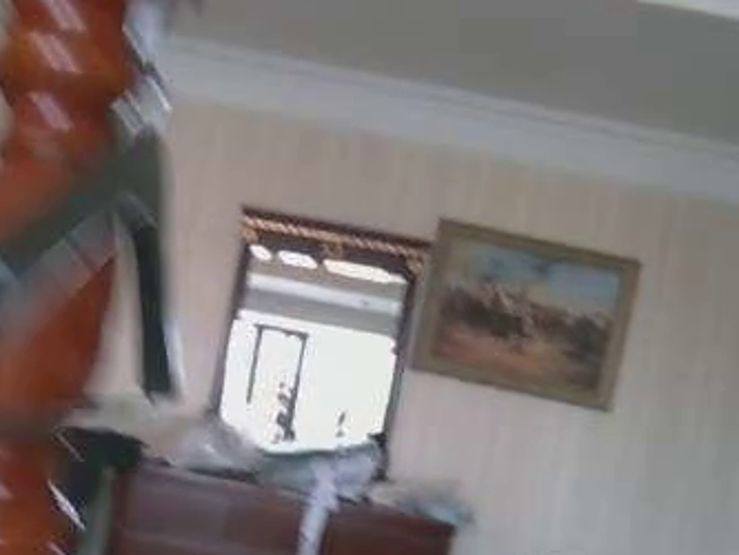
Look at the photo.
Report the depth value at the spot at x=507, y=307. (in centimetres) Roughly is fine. The depth is 355 cm.
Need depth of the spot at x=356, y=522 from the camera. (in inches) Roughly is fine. Close to 115 in.
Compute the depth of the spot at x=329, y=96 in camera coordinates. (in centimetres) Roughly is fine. I'd estimate 363 cm.
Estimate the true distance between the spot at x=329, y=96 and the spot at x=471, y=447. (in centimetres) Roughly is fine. It comes to 152 cm.
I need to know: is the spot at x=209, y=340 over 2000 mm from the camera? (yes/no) yes
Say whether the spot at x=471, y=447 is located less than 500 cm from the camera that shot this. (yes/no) yes
